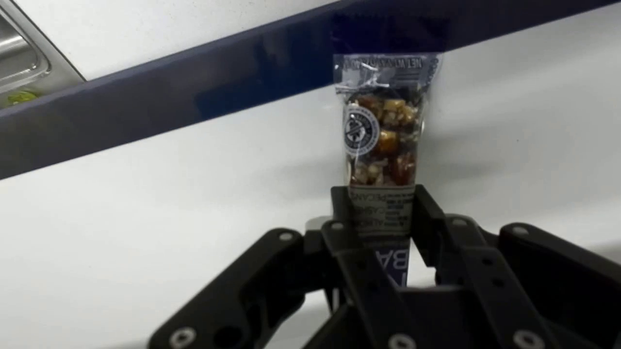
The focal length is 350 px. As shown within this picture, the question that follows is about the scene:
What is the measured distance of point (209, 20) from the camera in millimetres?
763

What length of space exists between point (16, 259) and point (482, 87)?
0.286m

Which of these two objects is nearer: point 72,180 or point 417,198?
point 417,198

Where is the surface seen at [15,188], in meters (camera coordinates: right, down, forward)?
(-0.149, 0.009, 0.177)

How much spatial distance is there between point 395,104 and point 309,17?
1.84 inches

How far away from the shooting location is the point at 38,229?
0.202 metres

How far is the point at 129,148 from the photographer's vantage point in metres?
0.167

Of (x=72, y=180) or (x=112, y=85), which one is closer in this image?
(x=112, y=85)

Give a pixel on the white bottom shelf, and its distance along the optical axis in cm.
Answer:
(170, 217), 20.6 cm

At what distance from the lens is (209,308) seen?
0.287 ft

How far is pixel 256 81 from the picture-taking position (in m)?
0.149

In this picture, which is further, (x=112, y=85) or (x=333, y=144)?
(x=333, y=144)

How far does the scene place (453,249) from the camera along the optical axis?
10.7cm

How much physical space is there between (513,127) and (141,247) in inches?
8.91

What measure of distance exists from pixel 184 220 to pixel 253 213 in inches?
1.62

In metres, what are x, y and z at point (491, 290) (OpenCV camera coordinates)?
(0.042, 0.029, 0.084)

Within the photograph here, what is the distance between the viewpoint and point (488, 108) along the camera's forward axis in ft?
0.558

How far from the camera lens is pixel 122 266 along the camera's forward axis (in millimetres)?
238

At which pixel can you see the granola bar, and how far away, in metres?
(384, 131), 0.141 metres
